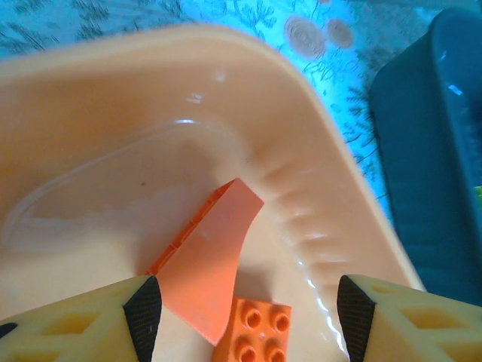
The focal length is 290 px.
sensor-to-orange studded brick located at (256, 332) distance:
0.140 m.
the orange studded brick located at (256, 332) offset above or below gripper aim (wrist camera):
Down by 0.054 m.
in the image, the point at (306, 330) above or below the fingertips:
Below.
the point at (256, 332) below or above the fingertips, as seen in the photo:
Below.
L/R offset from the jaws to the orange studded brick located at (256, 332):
Right by 0.004 m.
